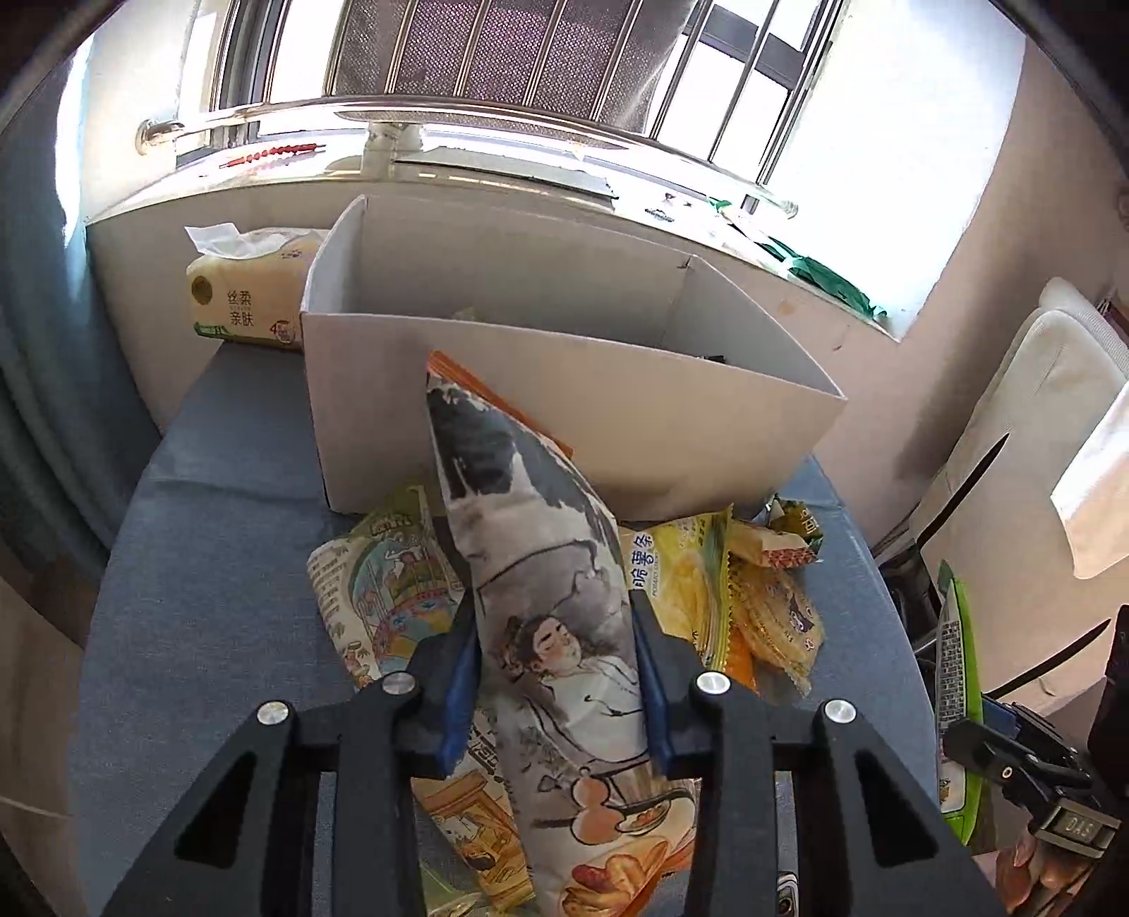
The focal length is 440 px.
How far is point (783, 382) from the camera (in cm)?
19.4
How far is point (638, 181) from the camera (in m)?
0.698
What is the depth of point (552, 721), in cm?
8.2
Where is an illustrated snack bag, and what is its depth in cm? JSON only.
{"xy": [601, 822], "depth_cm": 7.2}
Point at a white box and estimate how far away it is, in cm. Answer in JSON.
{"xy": [590, 323], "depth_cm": 36.8}
